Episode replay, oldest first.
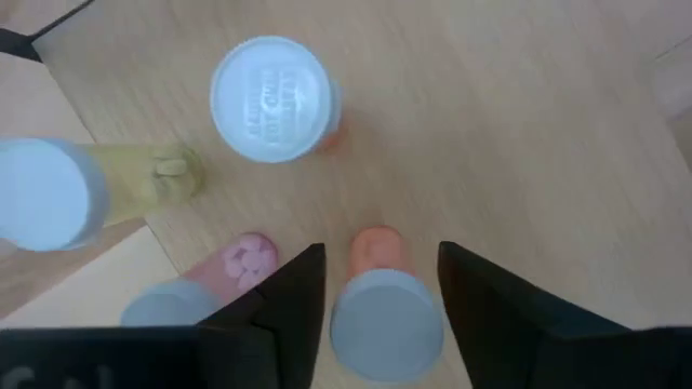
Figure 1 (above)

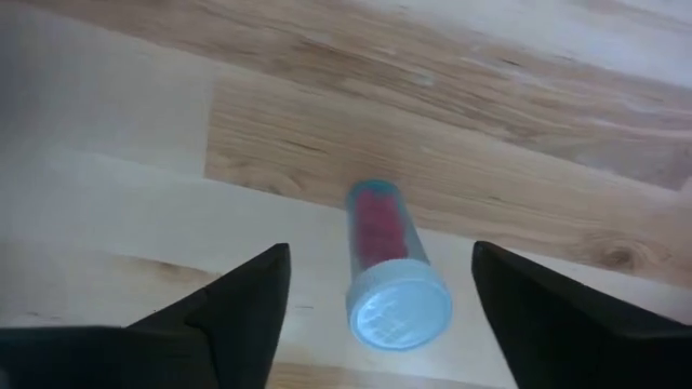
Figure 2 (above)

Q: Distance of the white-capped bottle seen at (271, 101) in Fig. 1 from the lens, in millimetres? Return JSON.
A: {"value_mm": 69}
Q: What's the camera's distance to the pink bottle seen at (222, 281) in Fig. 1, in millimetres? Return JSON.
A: {"value_mm": 94}
